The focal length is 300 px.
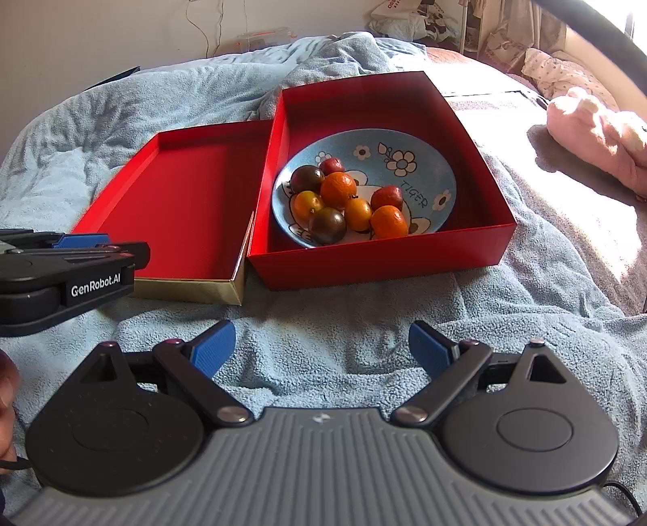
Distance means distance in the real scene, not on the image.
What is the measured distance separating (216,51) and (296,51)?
41.83 inches

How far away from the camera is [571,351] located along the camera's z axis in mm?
148

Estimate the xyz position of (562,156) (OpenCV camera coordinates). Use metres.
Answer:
(0.567, -0.229, 0.517)

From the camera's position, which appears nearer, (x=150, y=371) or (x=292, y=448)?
(x=292, y=448)

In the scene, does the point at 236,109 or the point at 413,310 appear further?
the point at 236,109

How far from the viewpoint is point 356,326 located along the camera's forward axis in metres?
0.254

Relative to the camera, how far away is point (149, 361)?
0.075 metres

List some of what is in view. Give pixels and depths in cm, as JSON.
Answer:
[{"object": "deeper red box", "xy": [380, 259], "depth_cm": 25.2}, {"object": "blanket", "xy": [344, 324], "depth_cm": 25.8}, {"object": "blue flowered plate", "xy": [421, 162], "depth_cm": 34.3}, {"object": "pale blue plate", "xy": [441, 178], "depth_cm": 31.2}]

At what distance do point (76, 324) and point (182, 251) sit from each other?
5.55 inches

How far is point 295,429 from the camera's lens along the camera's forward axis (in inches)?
2.03

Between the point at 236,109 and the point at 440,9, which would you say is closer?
the point at 236,109

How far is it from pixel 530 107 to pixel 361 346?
3.223 ft

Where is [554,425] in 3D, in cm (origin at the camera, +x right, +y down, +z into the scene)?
(5.0, 3.7, 4.2)

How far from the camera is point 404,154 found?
35.8cm

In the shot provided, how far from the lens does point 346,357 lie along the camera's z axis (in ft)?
0.749

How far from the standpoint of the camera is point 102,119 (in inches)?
16.83

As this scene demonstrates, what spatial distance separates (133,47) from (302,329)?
216.7 cm

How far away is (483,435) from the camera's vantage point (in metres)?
0.045
